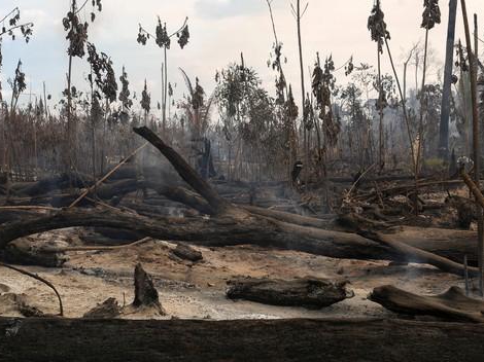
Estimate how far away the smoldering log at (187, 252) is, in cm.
511.3
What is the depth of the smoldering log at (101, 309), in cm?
312.6
